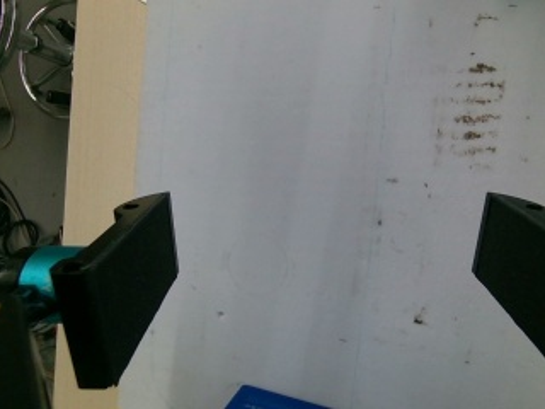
checking depth order, the point at (486, 268) or the point at (12, 224) nearer the camera? -> point at (486, 268)
At what distance from the camera does the point at (533, 55) appear in centimetres? -> 23
Would you say the point at (160, 48) or the point at (50, 191) is farther from the camera? -> point at (50, 191)
Say which is more distant from the camera: the point at (235, 162) or the point at (125, 254). -> point at (235, 162)
Measure the point at (235, 162) to the point at (125, 254), straight line. [centimetres] -> 22
